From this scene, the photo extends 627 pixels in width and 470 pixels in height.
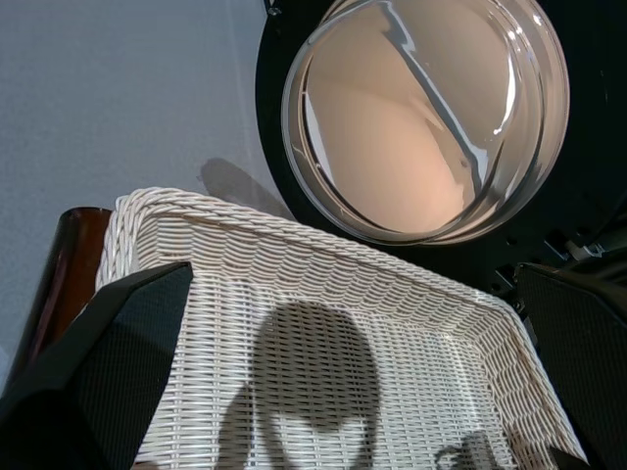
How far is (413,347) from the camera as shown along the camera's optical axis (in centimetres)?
39.1

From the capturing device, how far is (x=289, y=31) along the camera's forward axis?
1.388 feet

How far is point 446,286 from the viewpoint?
387 millimetres

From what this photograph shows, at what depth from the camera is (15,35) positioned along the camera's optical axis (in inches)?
28.83

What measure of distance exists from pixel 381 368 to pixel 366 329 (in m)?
0.037

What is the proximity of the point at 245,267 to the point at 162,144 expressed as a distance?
55.9 cm

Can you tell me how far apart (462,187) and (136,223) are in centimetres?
30.7

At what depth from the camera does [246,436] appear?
0.254 m

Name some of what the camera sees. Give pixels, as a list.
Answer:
- glass door (425, 117)

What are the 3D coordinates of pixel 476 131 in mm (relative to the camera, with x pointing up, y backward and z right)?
(101, -361, 156)

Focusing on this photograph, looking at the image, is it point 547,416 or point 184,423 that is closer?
point 184,423

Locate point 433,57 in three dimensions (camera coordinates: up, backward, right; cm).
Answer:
(16.8, -35.3, 11.3)

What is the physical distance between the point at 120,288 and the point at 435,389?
371 millimetres

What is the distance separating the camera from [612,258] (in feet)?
1.230

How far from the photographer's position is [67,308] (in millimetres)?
208

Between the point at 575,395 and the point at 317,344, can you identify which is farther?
the point at 317,344

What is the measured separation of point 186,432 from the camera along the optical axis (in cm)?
23.4

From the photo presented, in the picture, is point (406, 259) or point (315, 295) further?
point (406, 259)
